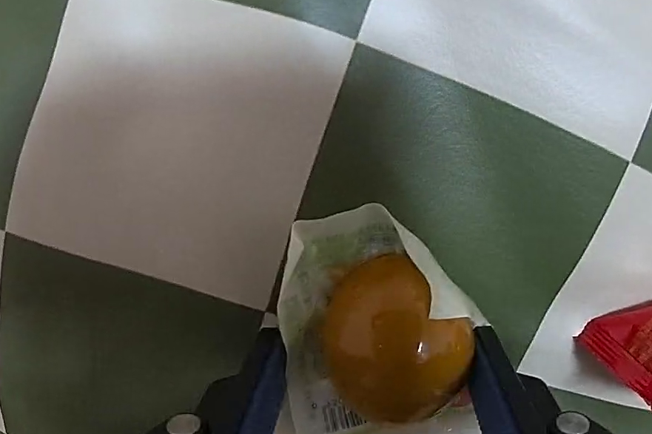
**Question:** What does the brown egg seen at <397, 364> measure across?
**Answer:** 39mm

